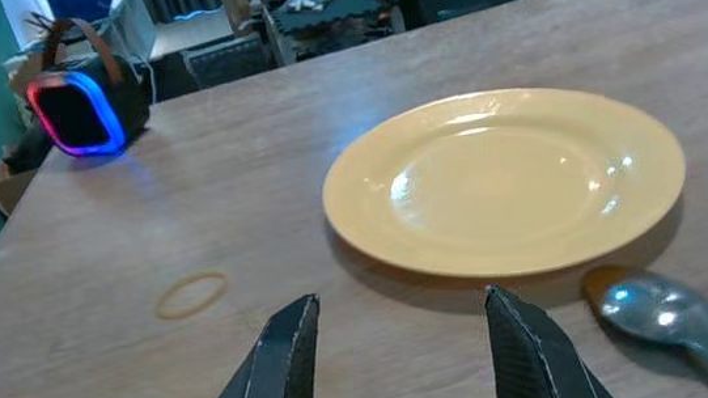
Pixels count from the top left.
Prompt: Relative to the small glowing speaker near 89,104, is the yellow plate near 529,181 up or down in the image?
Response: Down.

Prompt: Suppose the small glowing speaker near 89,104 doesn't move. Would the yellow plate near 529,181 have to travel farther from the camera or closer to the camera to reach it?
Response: Farther.

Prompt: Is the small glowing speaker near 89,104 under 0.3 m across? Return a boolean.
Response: True

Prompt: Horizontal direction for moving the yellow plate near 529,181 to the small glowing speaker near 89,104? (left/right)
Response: Left.

